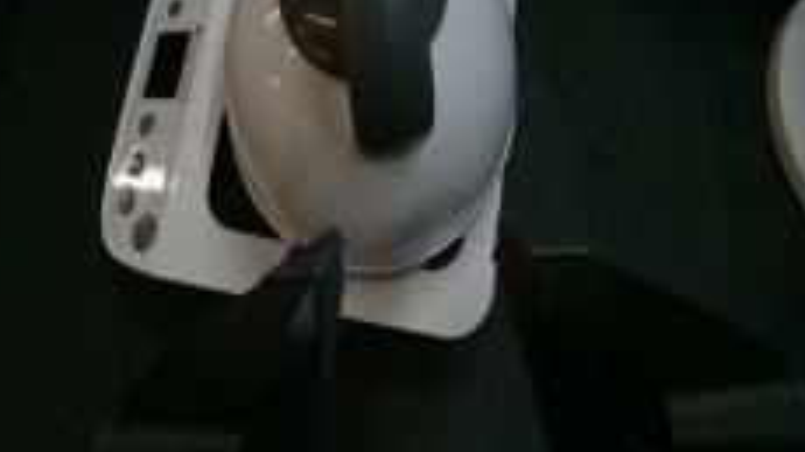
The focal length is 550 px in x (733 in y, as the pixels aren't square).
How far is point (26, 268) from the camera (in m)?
0.282
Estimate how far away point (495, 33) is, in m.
0.208
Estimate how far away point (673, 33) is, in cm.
32.7
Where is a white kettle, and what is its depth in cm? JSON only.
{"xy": [372, 71], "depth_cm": 15.1}
